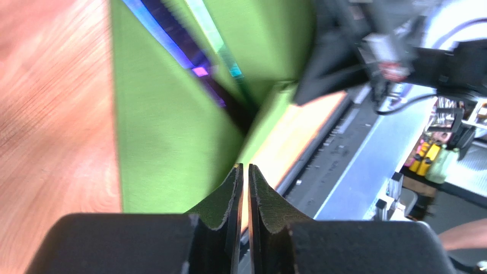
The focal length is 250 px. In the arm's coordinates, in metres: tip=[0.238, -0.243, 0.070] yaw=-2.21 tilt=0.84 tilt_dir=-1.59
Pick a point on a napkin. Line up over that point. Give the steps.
Napkin: at (166, 125)
Going straight down, the gripper lands at: (190, 138)
Error right in the image: about -0.019 m
Error up in the image: about 0.016 m
Image right, in the arm's axes = (cos(yaw), sin(yaw)) = (cos(-2.21), sin(-2.21)) = (-0.597, -0.803)
Image up, in the arm's axes = (-sin(yaw), cos(yaw)) = (0.803, -0.597)
Move = error right * image right + error up * image up = -0.019 * (-0.597, -0.803) + 0.016 * (0.803, -0.597) = (0.024, 0.006) m
Target = tip + move = (0.238, -0.243) + (0.024, 0.006) = (0.262, -0.237) m
Length of the move = sqrt(0.024^2 + 0.006^2) = 0.025 m
Lined up before the move (within 0.02 m)? 0.025 >= 0.02, so no
